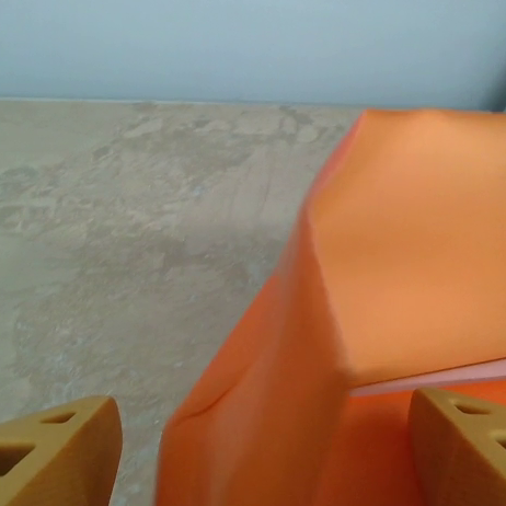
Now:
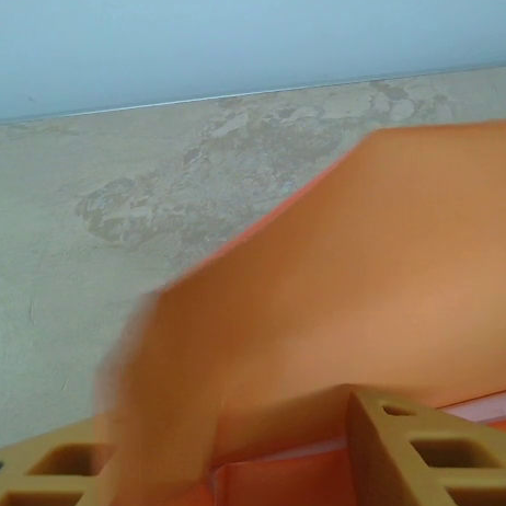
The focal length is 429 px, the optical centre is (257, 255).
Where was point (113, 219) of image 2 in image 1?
[10, 207]
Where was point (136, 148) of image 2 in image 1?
[41, 138]
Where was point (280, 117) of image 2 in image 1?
[194, 127]
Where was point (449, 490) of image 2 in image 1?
on the gripper
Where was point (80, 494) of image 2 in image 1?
on the gripper
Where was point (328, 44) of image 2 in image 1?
[242, 66]
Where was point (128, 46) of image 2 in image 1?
[39, 36]
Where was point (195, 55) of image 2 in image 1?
[111, 56]
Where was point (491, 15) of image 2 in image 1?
[383, 65]
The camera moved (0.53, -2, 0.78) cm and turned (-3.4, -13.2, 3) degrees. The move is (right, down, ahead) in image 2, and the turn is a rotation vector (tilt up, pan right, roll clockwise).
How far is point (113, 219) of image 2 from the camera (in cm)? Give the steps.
Same point in image 1: (10, 207)
Lens distortion: small
With the camera's turn undone = (10, 207) rotated by (3.4, 13.2, -3) degrees = (124, 196)
Disparity in y = 196 - 219 = -23 px
Pixels from centre = 196 - 255 = -59 px
Depth = (focal length * move down - pixels from centre * move ahead) / disparity = (429 * (-2) - (-59) * 0.78) / (-23) = (-858 - (-46.02)) / (-23) = -811.98 / (-23) = 35.3 cm
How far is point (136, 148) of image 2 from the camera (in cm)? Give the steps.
Same point in image 1: (41, 138)
Lens distortion: small
With the camera's turn undone = (41, 138) rotated by (3.4, 13.2, -3) degrees = (145, 129)
Disparity in y = 129 - 148 = -19 px
Pixels from centre = 129 - 255 = -126 px
Depth = (focal length * move down - pixels from centre * move ahead) / disparity = (429 * (-2) - (-126) * 0.78) / (-19) = (-858 - (-98.28)) / (-19) = -759.72 / (-19) = 40.0 cm
